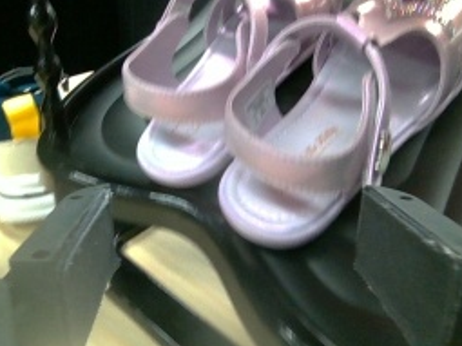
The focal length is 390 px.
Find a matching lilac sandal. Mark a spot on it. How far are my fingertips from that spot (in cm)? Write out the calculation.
Where the fingertips would meet: pixel (231, 216), depth ≈ 11.2 cm
Matching lilac sandal: pixel (399, 24), depth ≈ 18.3 cm
Ahead = object depth - fingertip depth = 18.3 - 11.2 = 7.1 cm
Right of the fingertips ≈ 8.5 cm
Down from the fingertips ≈ -8.5 cm
Distance = sqrt(ahead^2 + right^2 + down^2) = sqrt(7.1^2 + 8.5^2 + (-8.5)^2) = 14.0 cm
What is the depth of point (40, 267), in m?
0.069
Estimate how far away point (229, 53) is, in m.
0.242
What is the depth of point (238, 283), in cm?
16.9
